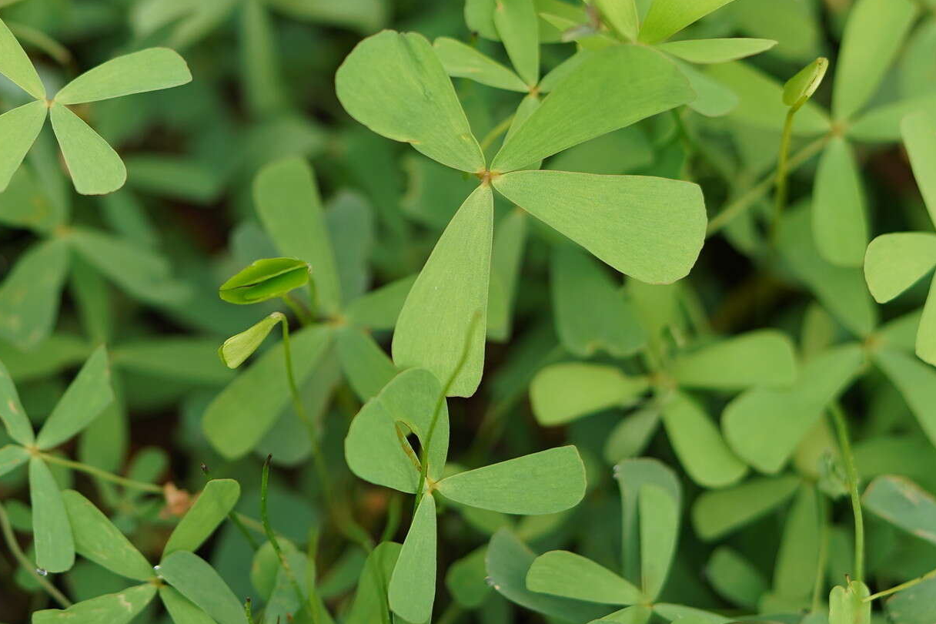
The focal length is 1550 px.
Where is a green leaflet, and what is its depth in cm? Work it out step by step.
Pixel: (619, 218)
Edges: (494, 180), (702, 243)
Size in pixels = √((702 − 494)² + (243 − 180)²) = 217 px
Actual size ≈ 1.4 cm
Distance = focal length × actual size ÷ size in pixels = 1550 × 1.4 ÷ 217 = 10.0 cm
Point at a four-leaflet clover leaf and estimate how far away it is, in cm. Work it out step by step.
Pixel: (516, 176)
Edges: (356, 119), (696, 185)
Size in pixels = √((696 − 356)² + (185 − 119)²) = 346 px
Actual size ≈ 2.3 cm
Distance = focal length × actual size ÷ size in pixels = 1550 × 2.3 ÷ 346 = 10.3 cm
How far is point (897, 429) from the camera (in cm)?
12.6
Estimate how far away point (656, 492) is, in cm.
11.3
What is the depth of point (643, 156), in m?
0.12
